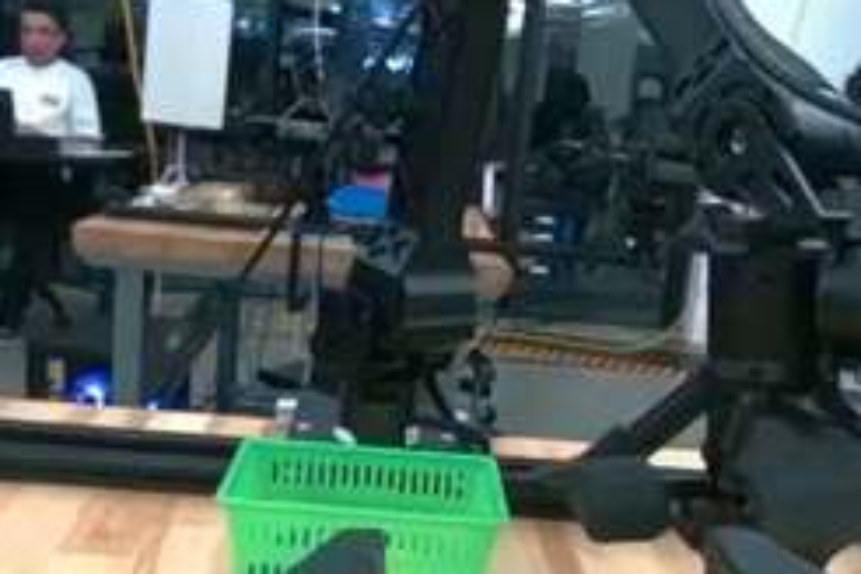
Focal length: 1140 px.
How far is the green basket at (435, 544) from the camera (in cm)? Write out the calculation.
Actual span ~ 14.4 cm
Edges: (227, 511), (499, 535)
Span in the image = sqrt((499 - 227)**2 + (535 - 511)**2) = 273 px
Distance = focal length * actual span / span in the image = 1140 * 14.4 / 273 = 60.1 cm
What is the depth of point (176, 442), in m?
0.803
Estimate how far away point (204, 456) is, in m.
0.782
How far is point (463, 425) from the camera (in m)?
0.747
